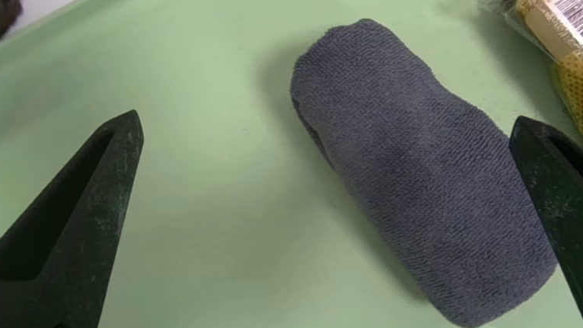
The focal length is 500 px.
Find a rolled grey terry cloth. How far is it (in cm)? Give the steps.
Position in the image: (418, 172)
Opposite edges: (329, 30), (526, 300)
Size in pixels = √((526 - 329)² + (300 - 30)²) = 334 px
Actual size ≈ 12.0 cm
Distance = focal length · actual size / size in pixels = 500 · 12.0 / 334 = 18.0 cm
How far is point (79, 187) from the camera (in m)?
0.094
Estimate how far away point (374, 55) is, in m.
0.185
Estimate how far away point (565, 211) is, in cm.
9.8
